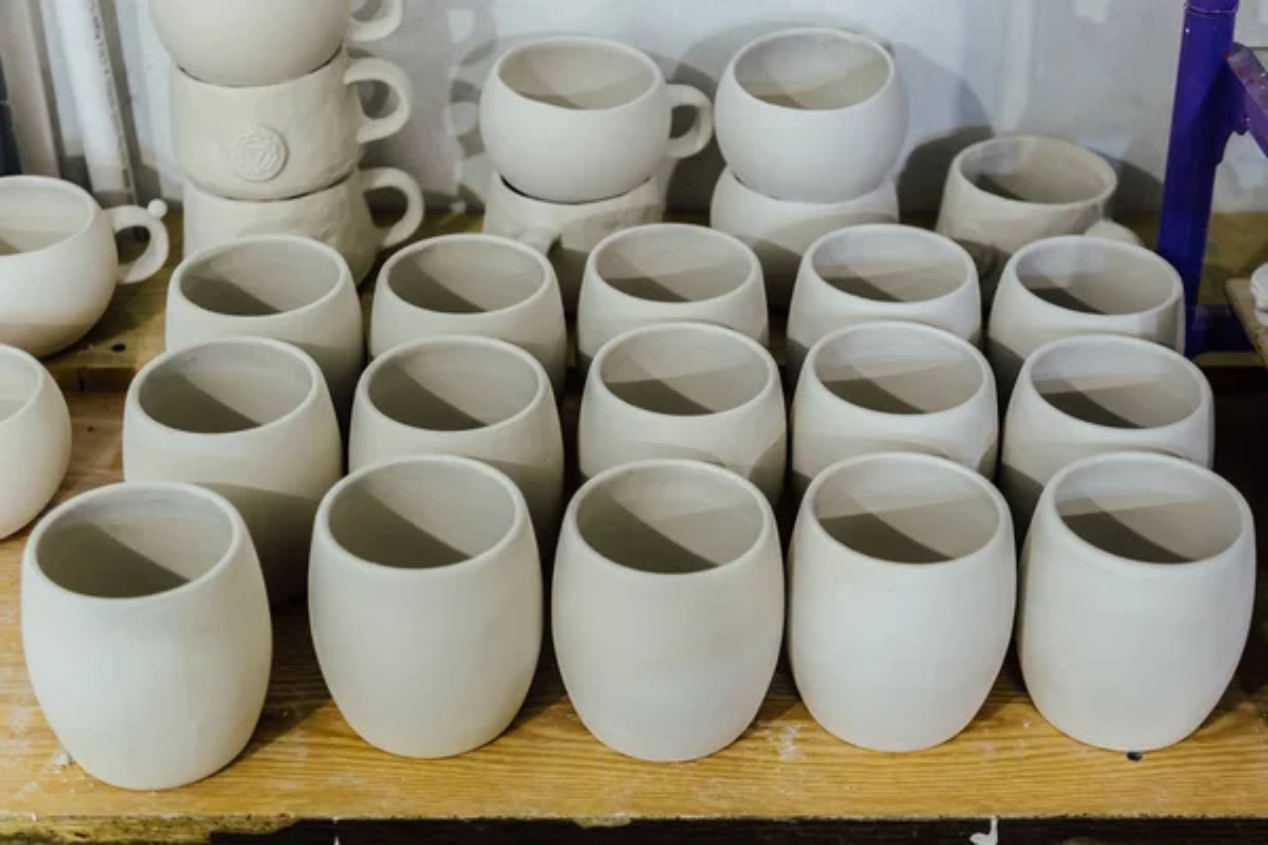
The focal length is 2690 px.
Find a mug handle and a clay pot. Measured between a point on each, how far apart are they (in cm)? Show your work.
Mug handle: at (396, 85), depth ≈ 131.8 cm
Clay pot: at (146, 632), depth ≈ 100.9 cm
Gap in the image plane ≈ 25.3 cm
Depth gap = 131.8 − 100.9 = 30.9 cm
Straight-line distance = √(gap in the image plane² + depth gap²) = √(25.3² + 30.9²) = 39.9 cm
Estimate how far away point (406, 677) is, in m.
1.040
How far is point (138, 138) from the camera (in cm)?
142.5
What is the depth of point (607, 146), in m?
1.271
